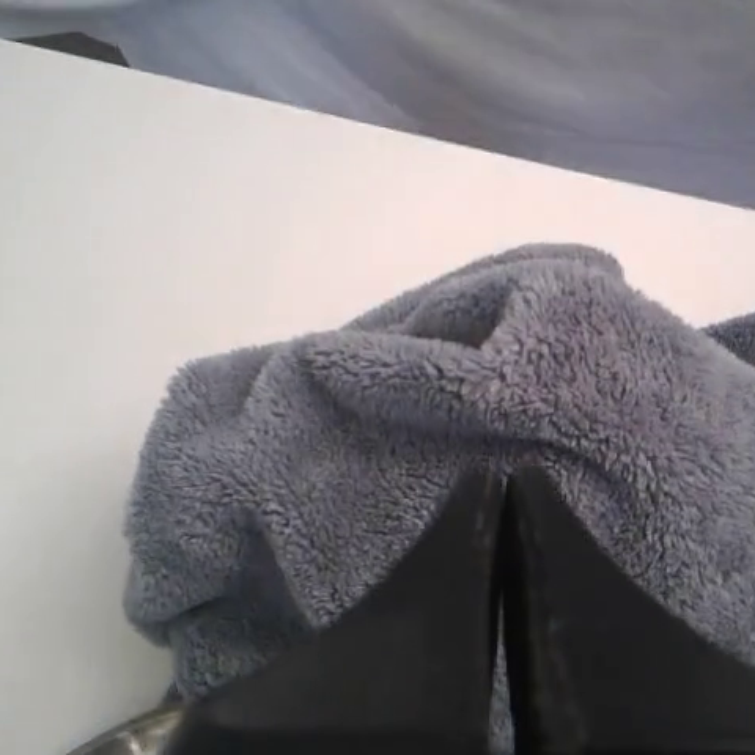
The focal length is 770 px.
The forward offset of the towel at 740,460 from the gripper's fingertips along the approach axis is 0.07 m.
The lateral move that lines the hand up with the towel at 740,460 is 0.06 m to the right.
